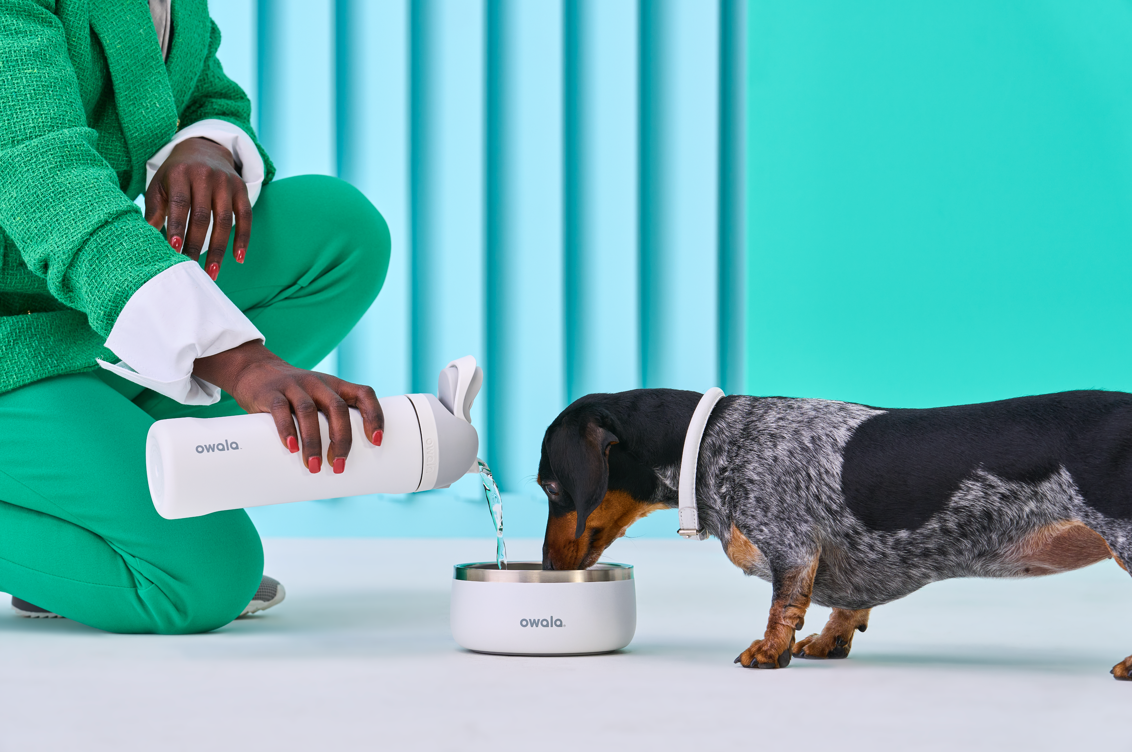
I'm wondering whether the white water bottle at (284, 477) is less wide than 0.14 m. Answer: Yes.
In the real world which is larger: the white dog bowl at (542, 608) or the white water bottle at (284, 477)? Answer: The white water bottle.
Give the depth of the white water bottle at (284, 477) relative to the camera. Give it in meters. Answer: About 1.19 m.
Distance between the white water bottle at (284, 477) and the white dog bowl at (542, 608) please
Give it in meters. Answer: About 0.23 m.
